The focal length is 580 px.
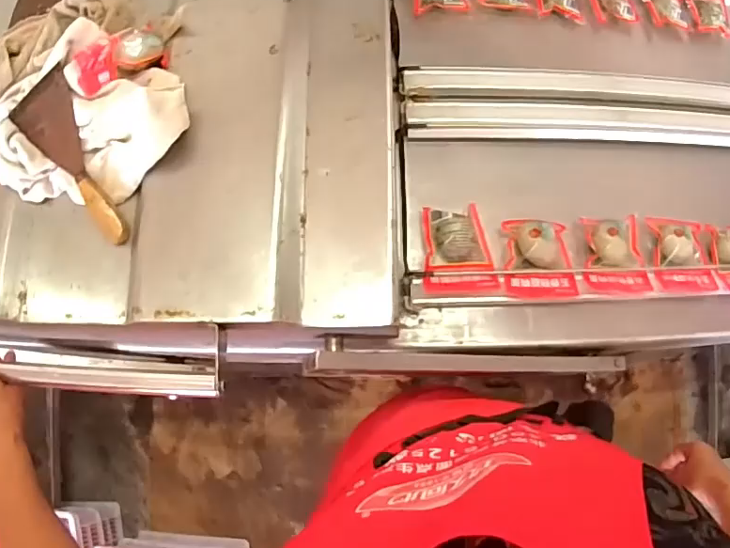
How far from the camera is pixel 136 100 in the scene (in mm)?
553

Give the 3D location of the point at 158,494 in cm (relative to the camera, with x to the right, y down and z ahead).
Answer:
(-57.3, 61.8, 145.9)

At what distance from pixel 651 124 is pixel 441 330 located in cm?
46.6

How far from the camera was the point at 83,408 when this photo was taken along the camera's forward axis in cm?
142.3

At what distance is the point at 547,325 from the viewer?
2.325ft

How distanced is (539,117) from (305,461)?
1.02 m

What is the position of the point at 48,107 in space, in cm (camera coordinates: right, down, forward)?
(-36.9, -19.2, 58.2)

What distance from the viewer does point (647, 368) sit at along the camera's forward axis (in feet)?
5.19

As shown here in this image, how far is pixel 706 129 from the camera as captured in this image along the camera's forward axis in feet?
2.64

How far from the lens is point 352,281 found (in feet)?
1.89

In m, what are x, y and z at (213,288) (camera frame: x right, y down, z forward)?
(-0.148, 0.014, 0.553)

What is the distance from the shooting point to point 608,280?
0.69 m

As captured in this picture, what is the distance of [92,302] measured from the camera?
58.6 centimetres

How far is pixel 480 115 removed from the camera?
79.4 cm
